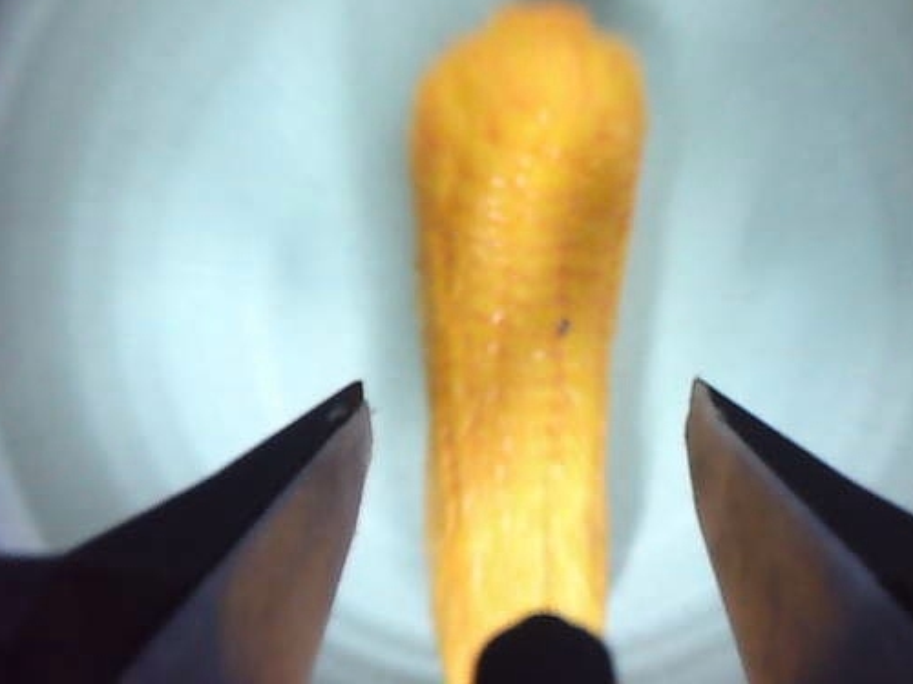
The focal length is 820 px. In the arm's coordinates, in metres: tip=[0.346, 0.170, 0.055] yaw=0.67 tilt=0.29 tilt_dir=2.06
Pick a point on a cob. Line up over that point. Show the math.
Cob: pixel (526, 356)
Where the gripper would land: (528, 393)
Gap right in the image ≈ -0.001 m
Gap up in the image ≈ 0.007 m
Image right, in the arm's axes = (cos(yaw), sin(yaw)) = (cos(0.67), sin(0.67)) = (0.784, 0.621)
Image up, in the arm's axes = (-sin(yaw), cos(yaw)) = (-0.621, 0.784)
Move = gap right × image right + gap up × image up = -0.001 × (0.784, 0.621) + 0.007 × (-0.621, 0.784) = (-0.005, 0.005) m
New position = tip + move = (0.346, 0.170) + (-0.005, 0.005) = (0.341, 0.175) m
Length of the move = √((-0.005)² + 0.005²) = 0.007 m
Already lined up (within 0.02 m)? 0.007 < 0.02, so yes
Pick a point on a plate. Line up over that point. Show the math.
Plate: pixel (150, 212)
Where the gripper would land: (528, 393)
Gap right in the image ≈ -0.073 m
Gap up in the image ≈ 0.029 m
Image right, in the arm's axes = (cos(yaw), sin(yaw)) = (cos(0.67), sin(0.67)) = (0.784, 0.621)
Image up, in the arm's axes = (-sin(yaw), cos(yaw)) = (-0.621, 0.784)
Move = gap right × image right + gap up × image up = -0.073 × (0.784, 0.621) + 0.029 × (-0.621, 0.784) = (-0.075, -0.023) m
New position = tip + move = (0.346, 0.170) + (-0.075, -0.023) = (0.271, 0.147) m
Length of the move = √((-0.075)² + (-0.023)²) = 0.078 m
Already lined up (within 0.02 m)? 0.078 ≥ 0.02, so no
